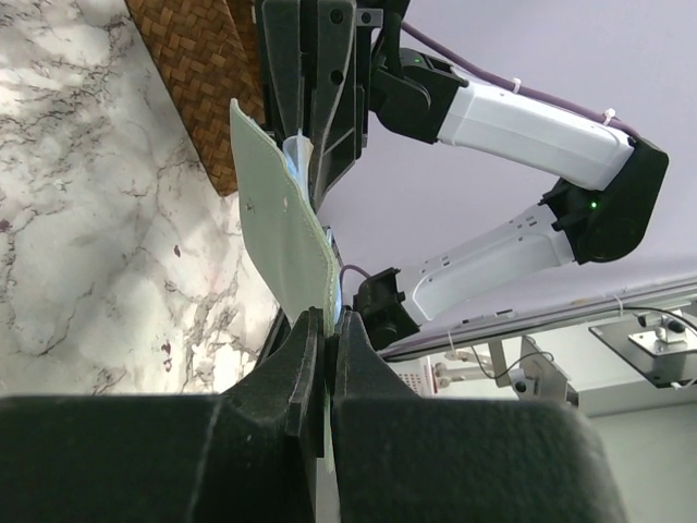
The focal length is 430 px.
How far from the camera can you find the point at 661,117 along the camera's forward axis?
2.239 ft

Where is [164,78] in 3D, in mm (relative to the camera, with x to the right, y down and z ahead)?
(-162, -162, 366)

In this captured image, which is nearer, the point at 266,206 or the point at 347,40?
the point at 266,206

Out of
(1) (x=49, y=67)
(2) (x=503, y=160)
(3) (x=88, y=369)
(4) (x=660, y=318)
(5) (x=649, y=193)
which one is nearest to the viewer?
(3) (x=88, y=369)

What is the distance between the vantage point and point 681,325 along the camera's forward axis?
806 mm

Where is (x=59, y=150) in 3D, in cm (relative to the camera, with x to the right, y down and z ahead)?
(-16.7, -6.6, 24.1)

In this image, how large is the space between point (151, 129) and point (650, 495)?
10.686 feet

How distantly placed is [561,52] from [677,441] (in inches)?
121.43

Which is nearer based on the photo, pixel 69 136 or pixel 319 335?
pixel 319 335

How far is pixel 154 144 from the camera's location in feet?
1.097

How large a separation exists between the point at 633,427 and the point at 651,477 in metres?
0.351

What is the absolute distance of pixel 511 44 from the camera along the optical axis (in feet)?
2.167

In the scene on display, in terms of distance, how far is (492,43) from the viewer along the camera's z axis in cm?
66.3

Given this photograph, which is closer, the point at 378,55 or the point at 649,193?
the point at 378,55

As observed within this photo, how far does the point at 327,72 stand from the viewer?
0.811 ft

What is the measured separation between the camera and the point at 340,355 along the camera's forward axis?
10.0 cm

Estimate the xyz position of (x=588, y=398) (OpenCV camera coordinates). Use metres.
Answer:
(1.635, 0.908, 2.923)

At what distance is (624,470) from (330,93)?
10.717 ft

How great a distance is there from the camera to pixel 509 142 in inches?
14.77

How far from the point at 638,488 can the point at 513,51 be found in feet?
9.592

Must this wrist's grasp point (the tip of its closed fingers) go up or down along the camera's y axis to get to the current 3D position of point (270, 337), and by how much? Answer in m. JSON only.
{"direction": "down", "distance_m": 0.058}

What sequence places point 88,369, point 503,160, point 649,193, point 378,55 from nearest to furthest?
point 88,369 < point 378,55 < point 649,193 < point 503,160

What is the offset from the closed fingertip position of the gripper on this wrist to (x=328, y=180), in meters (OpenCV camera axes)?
(-0.009, -0.076, 0.131)

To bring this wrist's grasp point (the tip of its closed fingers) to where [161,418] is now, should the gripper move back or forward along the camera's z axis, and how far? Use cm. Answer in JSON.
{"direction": "back", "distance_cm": 11.6}

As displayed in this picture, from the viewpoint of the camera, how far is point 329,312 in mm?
132

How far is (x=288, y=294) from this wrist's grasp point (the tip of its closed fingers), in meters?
0.039

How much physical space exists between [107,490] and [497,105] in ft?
1.261
